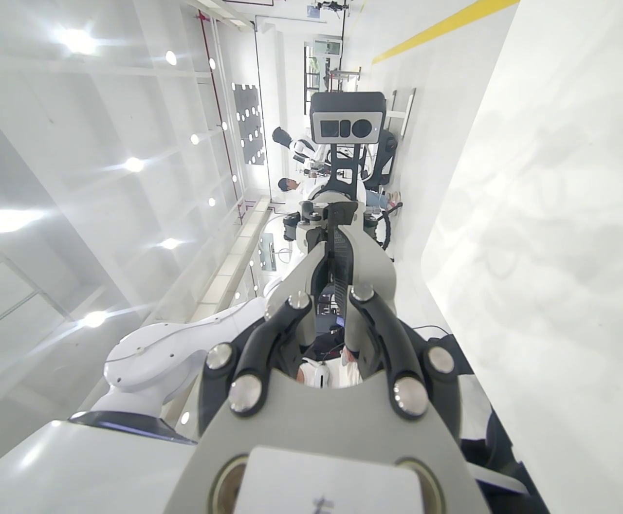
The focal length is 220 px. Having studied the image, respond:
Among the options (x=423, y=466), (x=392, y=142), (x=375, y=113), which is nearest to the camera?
(x=423, y=466)

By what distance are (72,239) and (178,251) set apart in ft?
5.595

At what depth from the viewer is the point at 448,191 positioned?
0.433 metres

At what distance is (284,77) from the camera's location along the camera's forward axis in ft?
18.820

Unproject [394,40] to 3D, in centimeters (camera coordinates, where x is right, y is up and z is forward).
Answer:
(84.4, 260.7, 282.6)

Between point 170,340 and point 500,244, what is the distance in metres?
0.565

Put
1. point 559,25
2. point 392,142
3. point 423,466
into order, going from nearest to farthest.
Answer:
point 423,466 < point 559,25 < point 392,142

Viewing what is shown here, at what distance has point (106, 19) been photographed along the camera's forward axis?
3.220m

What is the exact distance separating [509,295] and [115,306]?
17.047ft

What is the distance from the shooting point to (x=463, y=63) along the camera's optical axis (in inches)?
57.54

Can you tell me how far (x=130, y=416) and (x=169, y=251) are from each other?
5186 mm

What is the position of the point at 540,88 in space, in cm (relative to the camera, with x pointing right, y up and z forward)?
(25.6, 18.4, 26.3)

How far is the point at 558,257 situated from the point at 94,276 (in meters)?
5.012

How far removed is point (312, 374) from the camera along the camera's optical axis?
124.5cm

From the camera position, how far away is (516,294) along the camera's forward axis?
27.3cm

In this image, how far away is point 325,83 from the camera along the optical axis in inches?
220.80

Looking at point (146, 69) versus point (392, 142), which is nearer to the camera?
point (392, 142)

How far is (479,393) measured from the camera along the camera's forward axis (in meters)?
1.173

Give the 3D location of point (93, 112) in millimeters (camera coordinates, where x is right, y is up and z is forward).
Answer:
(-3485, 1882, 3177)

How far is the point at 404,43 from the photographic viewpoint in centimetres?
253.3

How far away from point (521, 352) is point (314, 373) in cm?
120.9

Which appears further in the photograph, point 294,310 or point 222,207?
point 222,207
